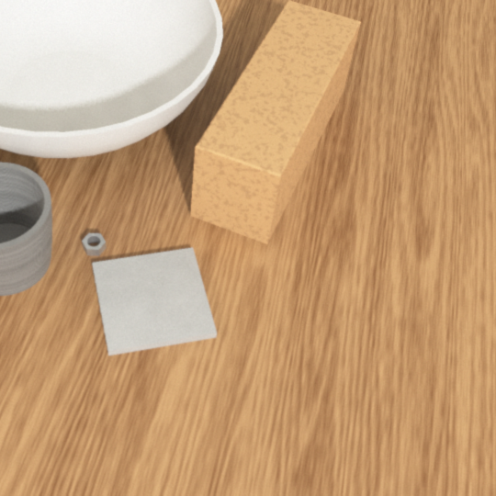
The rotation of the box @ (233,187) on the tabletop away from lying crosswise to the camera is 68 deg.
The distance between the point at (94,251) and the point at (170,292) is 42 mm.
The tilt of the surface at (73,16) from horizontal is 34 deg.
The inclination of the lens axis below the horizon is 52 deg.
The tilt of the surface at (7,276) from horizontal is 84 deg.
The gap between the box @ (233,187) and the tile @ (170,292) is 20 mm.
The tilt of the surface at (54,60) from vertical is 90 deg.
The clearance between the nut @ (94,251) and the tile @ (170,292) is 6 mm.
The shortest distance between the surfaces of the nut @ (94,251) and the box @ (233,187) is 45 mm.
